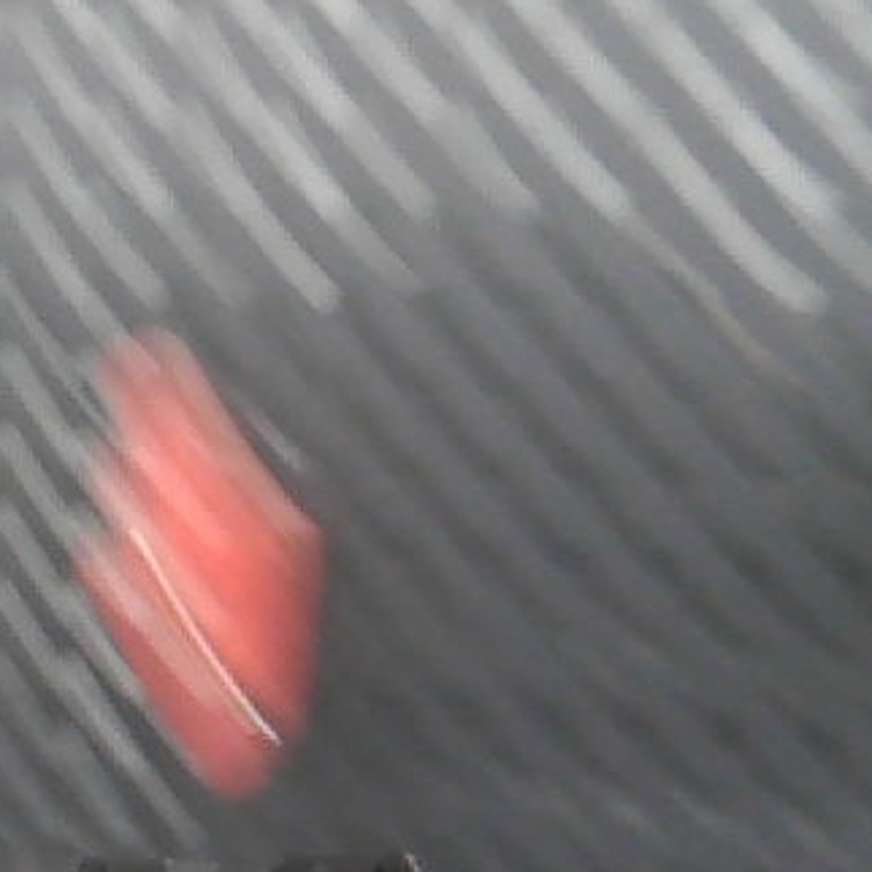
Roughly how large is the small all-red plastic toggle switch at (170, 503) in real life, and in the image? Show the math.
True size ≈ 8.4 cm
Opposite edges: (100, 379), (298, 731)
Size in the image = √((298 − 100)² + (731 − 379)²) = 404 px
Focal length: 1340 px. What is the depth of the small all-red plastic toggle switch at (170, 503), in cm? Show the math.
Depth = focal length × true size / size in the image = 1340 × 8.4 / 404 = 27.9 cm
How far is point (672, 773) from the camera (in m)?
0.268
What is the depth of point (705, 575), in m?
0.258
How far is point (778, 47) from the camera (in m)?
0.237
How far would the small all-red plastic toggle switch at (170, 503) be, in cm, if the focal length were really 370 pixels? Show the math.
Depth = focal length × true size / size in the image = 370 × 8.4 / 404 = 7.7 cm
